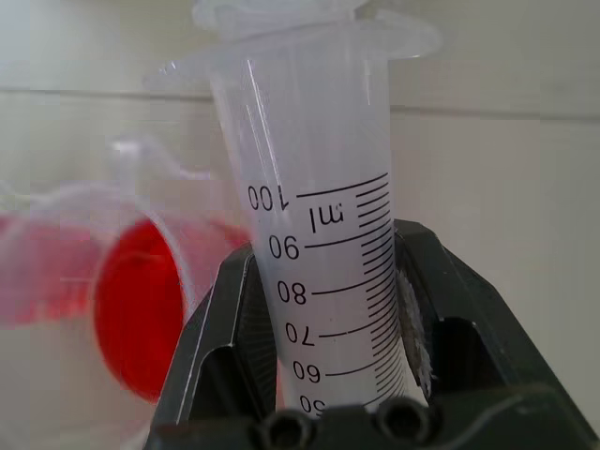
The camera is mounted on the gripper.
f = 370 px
Does the surface at 275,181 sit beyond the 0.17 meters mark from the camera? Format: JSON Answer: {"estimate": false}
Please tell me the depth of the surface at 290,36 as seen from the camera. (in meters) Format: JSON Answer: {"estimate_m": 0.067}
dist the surface at 188,355 to the surface at 361,329? (in meters) Format: JSON Answer: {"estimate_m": 0.036}
The surface at 361,329 closer than 0.04 meters to the lens? Format: JSON Answer: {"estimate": false}
What distance is there between the surface at 295,33 and the surface at 310,350? (in meters) Format: JSON Answer: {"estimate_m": 0.064}
How far apart, point to point, are the surface at 357,83 and the surface at 275,181? (in meters) Format: JSON Answer: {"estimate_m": 0.024}
